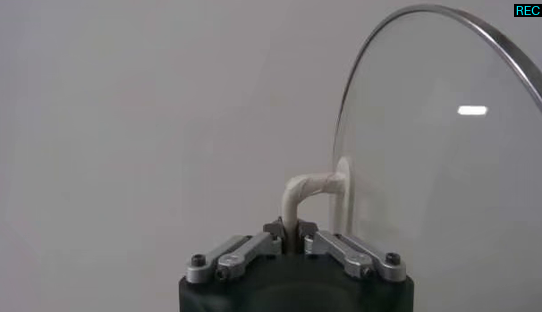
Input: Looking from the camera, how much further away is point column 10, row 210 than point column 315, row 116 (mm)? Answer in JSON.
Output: {"result_mm": 135}
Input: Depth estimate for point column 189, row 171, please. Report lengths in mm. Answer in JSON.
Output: {"result_mm": 580}
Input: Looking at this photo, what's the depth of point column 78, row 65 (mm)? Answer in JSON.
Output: {"result_mm": 615}
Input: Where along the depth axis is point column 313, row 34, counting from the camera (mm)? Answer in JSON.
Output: {"result_mm": 513}
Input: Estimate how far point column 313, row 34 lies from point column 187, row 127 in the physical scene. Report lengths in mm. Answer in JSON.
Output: {"result_mm": 291}
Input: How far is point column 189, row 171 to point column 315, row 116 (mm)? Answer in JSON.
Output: {"result_mm": 268}
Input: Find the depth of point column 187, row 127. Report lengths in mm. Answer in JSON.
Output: {"result_mm": 576}
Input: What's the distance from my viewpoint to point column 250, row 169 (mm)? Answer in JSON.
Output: {"result_mm": 553}
